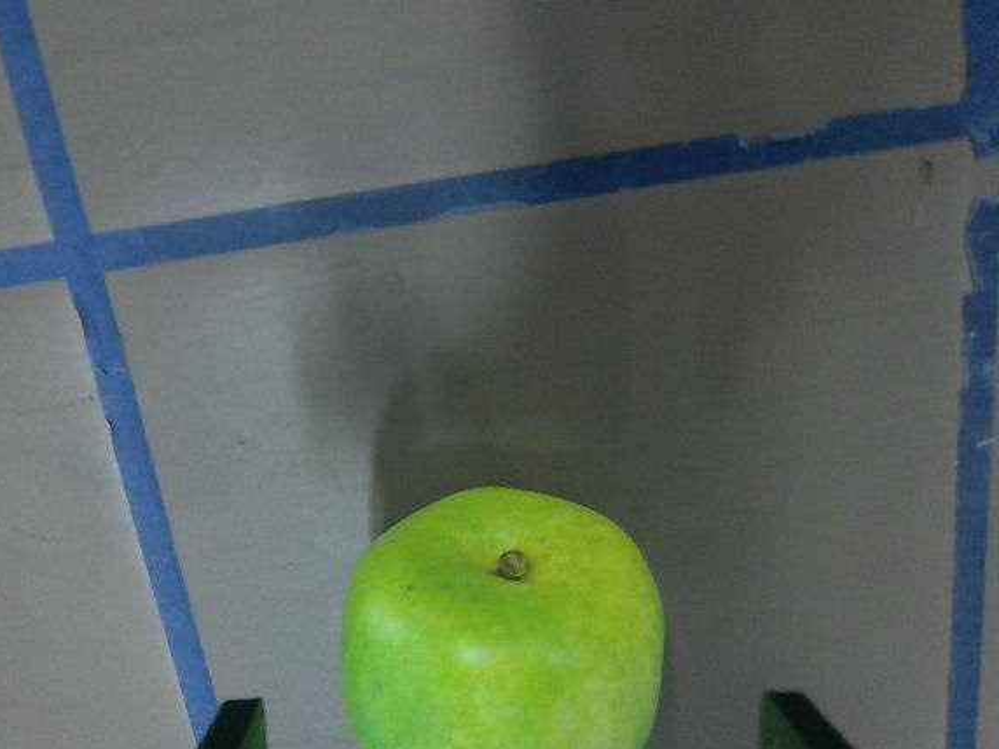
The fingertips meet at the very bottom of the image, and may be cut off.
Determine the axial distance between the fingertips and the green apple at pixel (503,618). 15 mm
